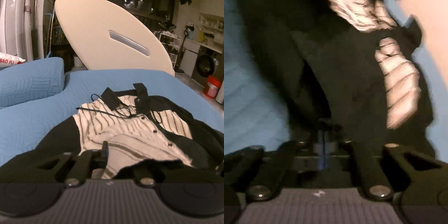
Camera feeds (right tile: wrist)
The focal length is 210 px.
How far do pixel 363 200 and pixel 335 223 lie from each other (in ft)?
0.045

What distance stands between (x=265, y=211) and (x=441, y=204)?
52mm

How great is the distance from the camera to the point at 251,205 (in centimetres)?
5.5

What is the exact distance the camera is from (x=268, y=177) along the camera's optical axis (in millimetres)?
68

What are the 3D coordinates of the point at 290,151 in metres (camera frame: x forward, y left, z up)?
(0.087, 0.019, -0.017)

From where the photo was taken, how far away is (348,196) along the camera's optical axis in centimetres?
6.2

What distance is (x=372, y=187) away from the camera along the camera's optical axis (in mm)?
65

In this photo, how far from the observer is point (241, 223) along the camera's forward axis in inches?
1.84

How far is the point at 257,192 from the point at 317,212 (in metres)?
0.020

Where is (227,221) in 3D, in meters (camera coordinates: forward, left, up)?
(0.045, 0.029, -0.031)

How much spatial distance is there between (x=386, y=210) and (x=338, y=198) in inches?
0.61

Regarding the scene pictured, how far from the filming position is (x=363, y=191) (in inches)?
2.56

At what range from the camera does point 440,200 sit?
0.179ft

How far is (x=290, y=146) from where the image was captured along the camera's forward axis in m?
0.093

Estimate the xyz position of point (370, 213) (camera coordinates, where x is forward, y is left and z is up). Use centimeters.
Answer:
(5.5, -1.0, -2.9)

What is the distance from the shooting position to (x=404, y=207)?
55mm
